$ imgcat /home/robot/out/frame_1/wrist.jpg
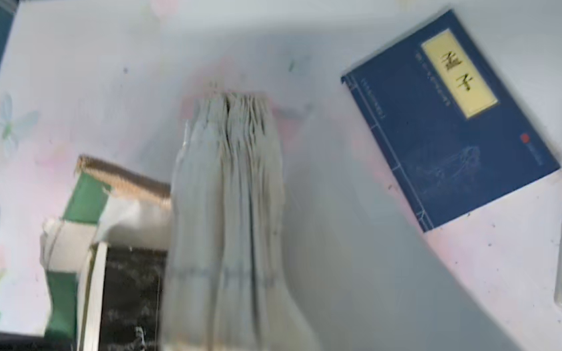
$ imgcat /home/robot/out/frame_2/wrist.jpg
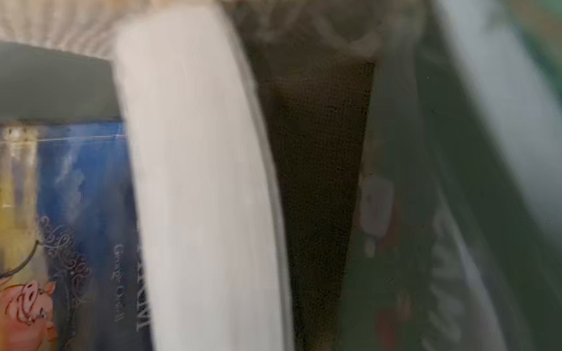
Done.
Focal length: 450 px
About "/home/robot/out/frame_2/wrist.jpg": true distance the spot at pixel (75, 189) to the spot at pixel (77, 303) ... 4 cm
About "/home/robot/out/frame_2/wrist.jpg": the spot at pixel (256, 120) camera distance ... 6 cm
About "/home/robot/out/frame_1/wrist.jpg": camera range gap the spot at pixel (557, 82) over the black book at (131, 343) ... 12 cm
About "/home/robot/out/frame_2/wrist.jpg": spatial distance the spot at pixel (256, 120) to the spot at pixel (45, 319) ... 15 cm
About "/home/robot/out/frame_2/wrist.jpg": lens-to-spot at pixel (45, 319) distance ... 17 cm
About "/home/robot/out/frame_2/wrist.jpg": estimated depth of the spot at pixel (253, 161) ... 6 cm
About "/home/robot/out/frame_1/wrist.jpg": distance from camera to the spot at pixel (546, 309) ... 43 cm
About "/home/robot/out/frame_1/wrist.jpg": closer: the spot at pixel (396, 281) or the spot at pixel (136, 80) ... The spot at pixel (396, 281)
